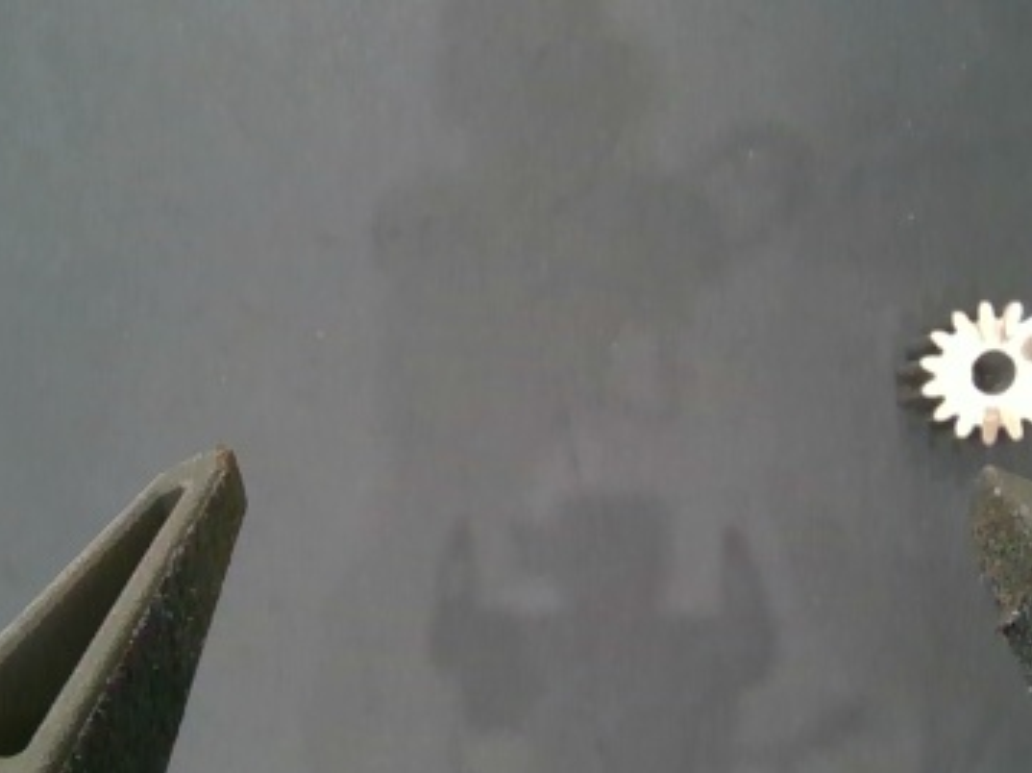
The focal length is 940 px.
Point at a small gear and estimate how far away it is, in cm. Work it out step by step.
Pixel: (993, 370)
Opposite edges: (994, 312), (994, 439)
Apparent size = 439 - 312 = 127 px
True size ≈ 4.6 cm
Distance from the camera = focal length * true size / apparent size = 940 * 4.6 / 127 = 34.0 cm
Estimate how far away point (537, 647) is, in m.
0.382
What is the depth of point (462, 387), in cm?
37.7
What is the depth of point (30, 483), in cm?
39.2
